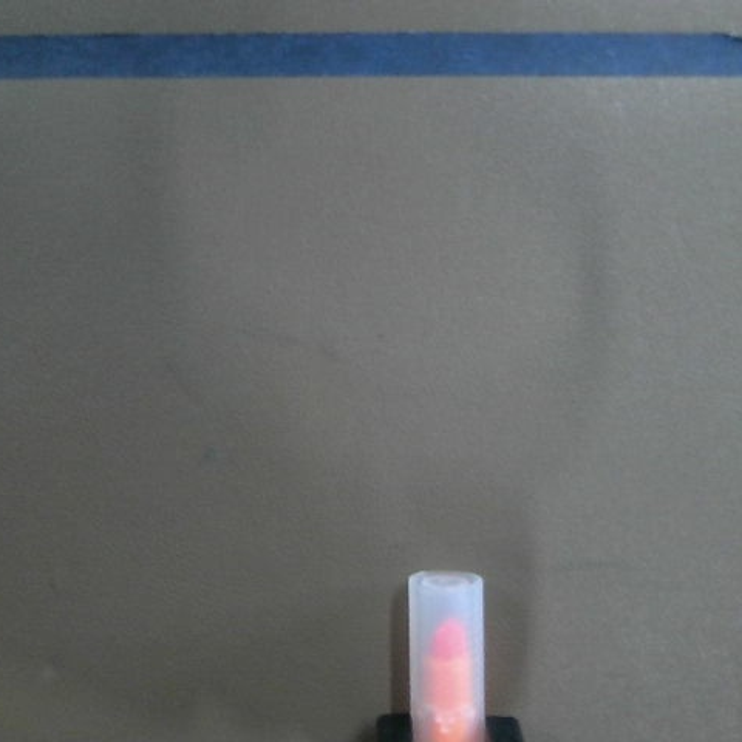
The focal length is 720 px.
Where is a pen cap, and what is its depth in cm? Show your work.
Location: (445, 599)
Edges: (411, 656), (483, 655)
Size in pixels = sqrt((483 - 411)^2 + (656 - 655)^2) = 72 px
Physical size ≈ 1.5 cm
Depth = focal length * physical size / size in pixels = 720 * 1.5 / 72 = 15.0 cm
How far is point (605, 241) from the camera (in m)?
0.161
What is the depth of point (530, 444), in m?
0.159
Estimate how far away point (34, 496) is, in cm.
15.8
